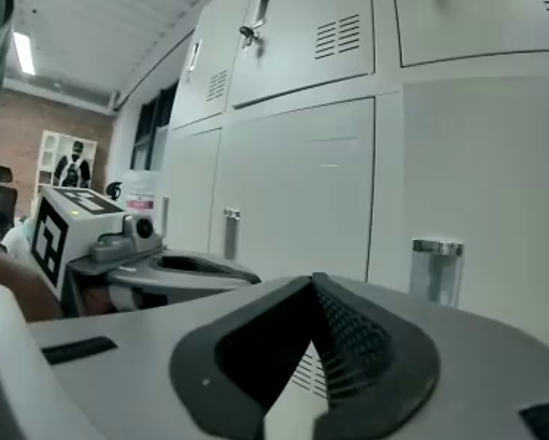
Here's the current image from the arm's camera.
> Say which is nearer to the lens: the spot at pixel (275, 236) or the handle at (433, 267).
handle at (433, 267)
> Guess how far the spot at pixel (352, 124) is from the lens. Report lengths in centimeters. Just the number.
21.7
> Compute the depth of the spot at pixel (445, 270) in camera coordinates. Report lengths in centimeters. Just the number.
16.6
> Depth of the spot at pixel (147, 300) from the viewer? Report lengths in centimeters. Just the number.
15.0
> What's the camera's distance to the spot at pixel (398, 6)? Report lengths in centimeters. Just the number.
15.8
